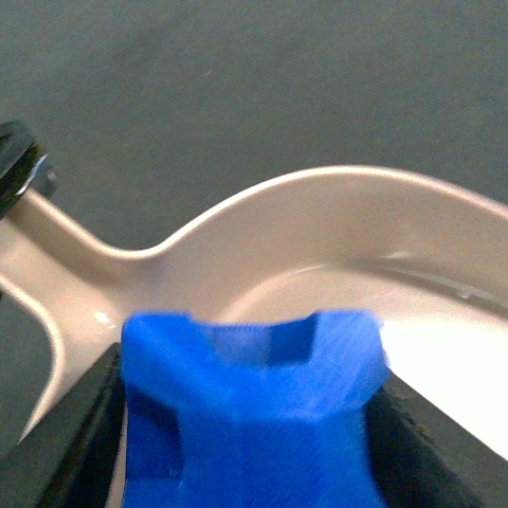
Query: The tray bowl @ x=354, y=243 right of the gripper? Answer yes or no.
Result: Yes
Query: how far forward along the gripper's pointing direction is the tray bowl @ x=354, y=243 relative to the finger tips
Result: 7.3 cm
